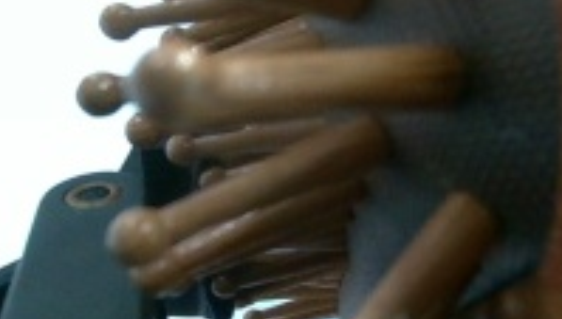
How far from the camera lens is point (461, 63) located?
60mm

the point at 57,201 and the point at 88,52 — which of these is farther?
the point at 88,52

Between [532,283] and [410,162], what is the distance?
0.78 inches

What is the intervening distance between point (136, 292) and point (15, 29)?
0.815ft

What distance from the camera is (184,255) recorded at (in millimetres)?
74

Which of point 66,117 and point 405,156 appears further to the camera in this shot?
point 66,117

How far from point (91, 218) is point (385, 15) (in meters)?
0.05

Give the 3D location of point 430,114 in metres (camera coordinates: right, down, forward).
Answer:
(0.016, -0.005, 0.065)

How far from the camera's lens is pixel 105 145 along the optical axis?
28.2 cm

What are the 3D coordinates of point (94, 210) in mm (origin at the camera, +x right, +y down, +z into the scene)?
(-26, 7, 88)

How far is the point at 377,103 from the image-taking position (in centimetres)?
6.2

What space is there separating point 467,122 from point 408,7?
0.047 feet

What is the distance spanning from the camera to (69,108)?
0.920 ft

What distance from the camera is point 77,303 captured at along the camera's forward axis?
70mm

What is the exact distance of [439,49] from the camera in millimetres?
61

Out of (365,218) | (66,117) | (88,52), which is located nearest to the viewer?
(365,218)

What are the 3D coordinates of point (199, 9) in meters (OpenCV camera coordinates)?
(-0.012, -0.022, 0.090)

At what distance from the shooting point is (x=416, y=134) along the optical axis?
6.8 cm

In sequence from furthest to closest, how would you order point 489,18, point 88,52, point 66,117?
1. point 88,52
2. point 66,117
3. point 489,18

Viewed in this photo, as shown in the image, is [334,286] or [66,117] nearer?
[334,286]

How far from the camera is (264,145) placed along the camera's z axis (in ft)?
0.29

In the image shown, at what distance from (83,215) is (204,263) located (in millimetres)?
22
